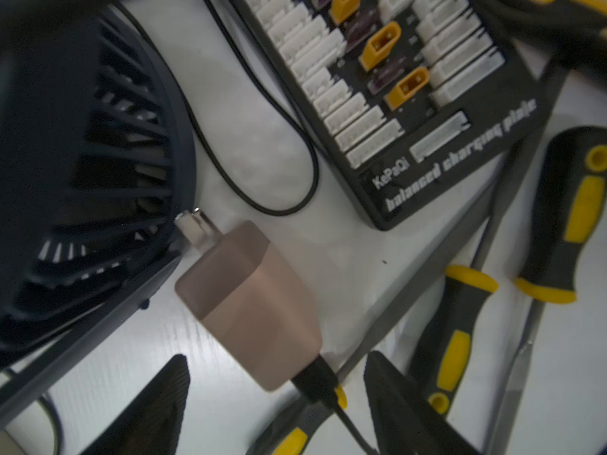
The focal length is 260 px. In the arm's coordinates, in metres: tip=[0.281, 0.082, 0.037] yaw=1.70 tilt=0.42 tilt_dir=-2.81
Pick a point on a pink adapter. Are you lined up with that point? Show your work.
Pink adapter: pixel (253, 303)
Spot straight below the gripper: (276, 368)
Offset right in the image ≈ -0.006 m
Offset up in the image ≈ 0.028 m
Image right, in the arm's axes = (cos(yaw), sin(yaw)) = (cos(1.70), sin(1.70)) = (-0.129, 0.992)
Image up, in the arm's axes = (-sin(yaw), cos(yaw)) = (-0.992, -0.129)
Move = offset right · image right + offset up · image up = -0.006 · (-0.129, 0.992) + 0.028 · (-0.992, -0.129) = (-0.027, -0.010) m
Target = tip + move = (0.281, 0.082) + (-0.027, -0.010) = (0.254, 0.072) m
Distance to move = √((-0.027)² + (-0.010)²) = 0.029 m
Lined up (within 0.02 m)? 0.029 ≥ 0.02, so no
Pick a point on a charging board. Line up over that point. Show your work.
Charging board: pixel (407, 98)
Spot straight below the gripper: (276, 368)
Offset right in the image ≈ 0.045 m
Offset up in the image ≈ 0.093 m
Image right, in the arm's axes = (cos(yaw), sin(yaw)) = (cos(1.70), sin(1.70)) = (-0.129, 0.992)
Image up, in the arm's axes = (-sin(yaw), cos(yaw)) = (-0.992, -0.129)
Move = offset right · image right + offset up · image up = 0.045 · (-0.129, 0.992) + 0.093 · (-0.992, -0.129) = (-0.098, 0.033) m
Target = tip + move = (0.281, 0.082) + (-0.098, 0.033) = (0.183, 0.115) m
Distance to move = √((-0.098)² + 0.033²) = 0.103 m
Lined up already (within 0.02 m)? 0.103 ≥ 0.02, so no
